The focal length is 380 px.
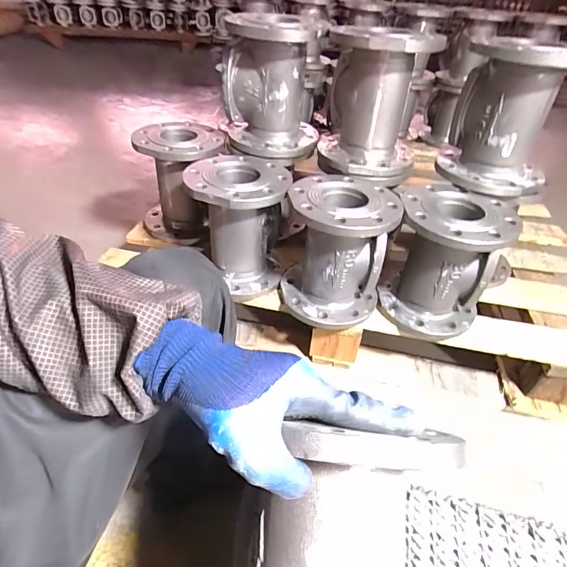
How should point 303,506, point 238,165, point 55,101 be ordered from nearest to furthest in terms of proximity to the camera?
point 303,506 → point 238,165 → point 55,101

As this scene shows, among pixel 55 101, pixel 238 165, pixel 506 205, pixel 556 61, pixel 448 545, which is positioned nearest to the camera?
pixel 448 545

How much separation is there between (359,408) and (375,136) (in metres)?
0.613

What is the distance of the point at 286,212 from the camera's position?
922mm

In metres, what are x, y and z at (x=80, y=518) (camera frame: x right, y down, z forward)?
(-0.170, 0.198, 0.321)

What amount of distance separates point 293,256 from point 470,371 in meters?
0.474

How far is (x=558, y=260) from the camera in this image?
932 millimetres

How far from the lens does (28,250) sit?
0.933 ft

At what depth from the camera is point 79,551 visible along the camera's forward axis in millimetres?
323

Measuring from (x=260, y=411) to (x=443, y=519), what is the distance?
1.221ft

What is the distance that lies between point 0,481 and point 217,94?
2.466 metres

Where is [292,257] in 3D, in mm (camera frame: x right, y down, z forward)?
(21, -61, 913)

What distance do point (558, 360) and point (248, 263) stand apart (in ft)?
1.986

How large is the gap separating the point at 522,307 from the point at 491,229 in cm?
32.2

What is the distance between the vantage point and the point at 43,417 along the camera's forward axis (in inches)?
11.56

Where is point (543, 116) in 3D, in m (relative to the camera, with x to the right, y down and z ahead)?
(0.451, -0.290, 0.663)

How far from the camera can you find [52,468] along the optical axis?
0.298 metres

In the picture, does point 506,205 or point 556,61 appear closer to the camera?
point 556,61

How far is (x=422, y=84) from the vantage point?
1367 mm

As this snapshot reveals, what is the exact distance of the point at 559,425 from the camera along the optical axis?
2.477 feet

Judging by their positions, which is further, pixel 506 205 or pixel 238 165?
pixel 238 165

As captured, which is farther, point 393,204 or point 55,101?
point 55,101

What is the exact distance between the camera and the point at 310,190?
66.9 centimetres
